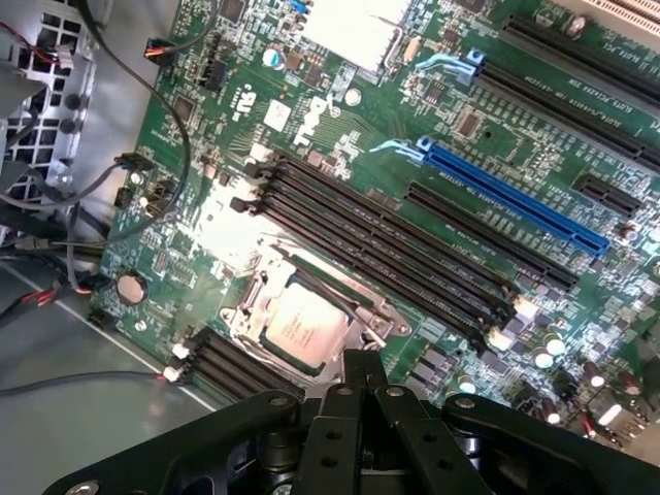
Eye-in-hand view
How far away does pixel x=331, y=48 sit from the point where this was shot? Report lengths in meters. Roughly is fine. 0.19 m.
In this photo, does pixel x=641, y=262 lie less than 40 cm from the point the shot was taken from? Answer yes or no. Yes.
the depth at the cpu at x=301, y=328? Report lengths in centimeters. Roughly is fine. 23 cm.
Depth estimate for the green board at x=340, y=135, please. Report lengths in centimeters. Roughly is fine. 21 cm.
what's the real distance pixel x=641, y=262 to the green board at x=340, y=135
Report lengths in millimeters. 154 mm.
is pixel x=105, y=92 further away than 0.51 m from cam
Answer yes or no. No.
